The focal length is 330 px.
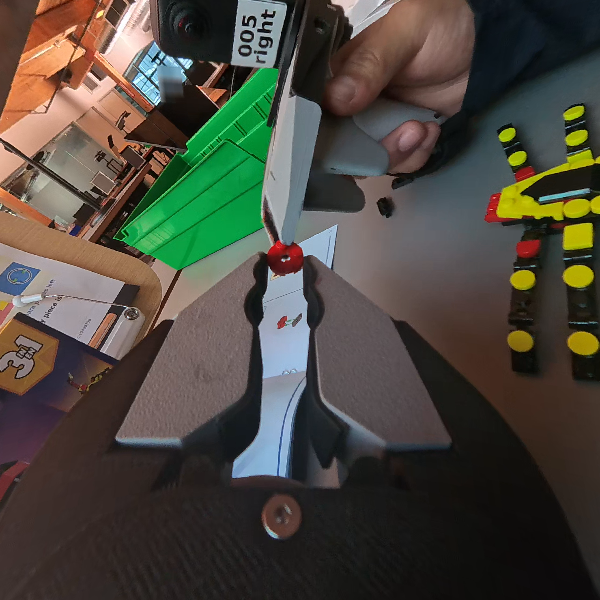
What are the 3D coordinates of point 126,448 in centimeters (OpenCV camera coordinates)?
(-3.4, 2.8, 6.3)

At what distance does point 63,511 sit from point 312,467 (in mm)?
132

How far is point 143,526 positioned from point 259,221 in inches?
13.69

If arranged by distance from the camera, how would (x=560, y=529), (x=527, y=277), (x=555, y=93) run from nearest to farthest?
1. (x=560, y=529)
2. (x=527, y=277)
3. (x=555, y=93)

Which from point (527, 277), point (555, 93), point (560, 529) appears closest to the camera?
point (560, 529)

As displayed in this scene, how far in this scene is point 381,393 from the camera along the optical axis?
7.5 centimetres

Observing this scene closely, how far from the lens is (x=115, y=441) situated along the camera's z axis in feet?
0.208

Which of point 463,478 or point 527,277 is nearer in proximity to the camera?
point 463,478

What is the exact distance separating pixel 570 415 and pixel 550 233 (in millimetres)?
80

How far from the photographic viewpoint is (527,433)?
12.1cm

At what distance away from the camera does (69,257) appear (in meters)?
0.305

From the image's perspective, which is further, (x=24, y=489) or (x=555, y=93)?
(x=555, y=93)

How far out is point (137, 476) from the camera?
0.192 feet

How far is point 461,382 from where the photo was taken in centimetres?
7.9

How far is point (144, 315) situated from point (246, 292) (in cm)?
23.9

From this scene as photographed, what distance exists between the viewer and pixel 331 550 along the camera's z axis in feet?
0.158

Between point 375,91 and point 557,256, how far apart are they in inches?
4.48

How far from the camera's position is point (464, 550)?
0.049 m

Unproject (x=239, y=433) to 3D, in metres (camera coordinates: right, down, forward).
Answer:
(-0.014, 0.029, 0.073)

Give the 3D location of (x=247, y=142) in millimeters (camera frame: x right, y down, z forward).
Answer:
(-84, -247, 495)

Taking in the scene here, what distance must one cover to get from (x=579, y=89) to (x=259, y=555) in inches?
10.53

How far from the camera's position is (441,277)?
0.591 feet
